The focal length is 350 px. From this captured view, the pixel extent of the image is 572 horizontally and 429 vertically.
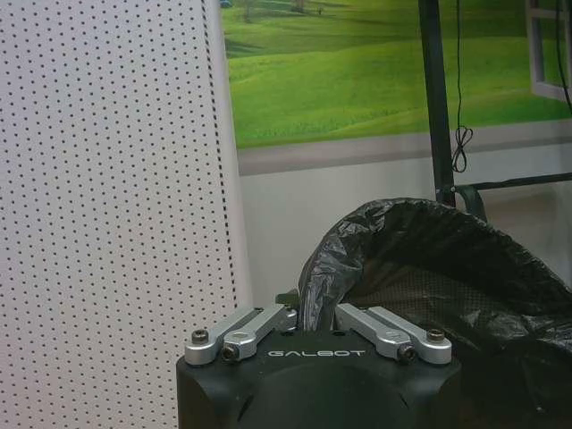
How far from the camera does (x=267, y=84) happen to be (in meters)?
1.111

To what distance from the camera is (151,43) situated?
56.6cm

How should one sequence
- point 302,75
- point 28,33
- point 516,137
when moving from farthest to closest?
1. point 516,137
2. point 302,75
3. point 28,33

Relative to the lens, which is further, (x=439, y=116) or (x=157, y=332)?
(x=439, y=116)

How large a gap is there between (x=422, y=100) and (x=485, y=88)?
235mm

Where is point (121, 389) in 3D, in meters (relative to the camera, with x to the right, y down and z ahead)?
(-0.274, 0.280, 0.575)

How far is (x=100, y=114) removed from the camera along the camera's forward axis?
1.833 ft

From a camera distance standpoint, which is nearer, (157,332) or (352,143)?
(157,332)

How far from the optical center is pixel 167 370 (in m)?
0.583

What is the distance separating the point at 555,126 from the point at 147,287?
141.2 centimetres

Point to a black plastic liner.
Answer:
(430, 259)

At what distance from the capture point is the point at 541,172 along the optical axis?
1.226m

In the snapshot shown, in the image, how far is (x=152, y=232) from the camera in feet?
1.883

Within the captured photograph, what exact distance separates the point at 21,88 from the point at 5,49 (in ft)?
0.202

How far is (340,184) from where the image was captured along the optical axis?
3.768ft

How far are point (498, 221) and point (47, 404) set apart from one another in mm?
1319

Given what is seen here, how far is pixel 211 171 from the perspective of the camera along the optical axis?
584 millimetres

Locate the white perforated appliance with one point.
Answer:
[107,197]

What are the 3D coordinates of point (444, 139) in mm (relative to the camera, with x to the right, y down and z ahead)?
(462, -236, 1034)
